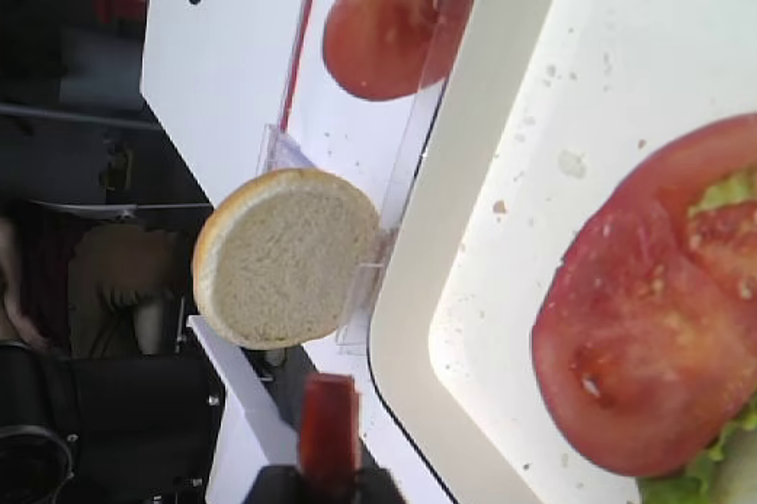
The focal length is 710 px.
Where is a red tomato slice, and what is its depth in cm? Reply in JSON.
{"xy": [654, 337], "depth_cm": 16.7}
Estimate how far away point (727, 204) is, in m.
0.16
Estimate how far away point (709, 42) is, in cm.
18.5
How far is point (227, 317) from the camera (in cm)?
29.9
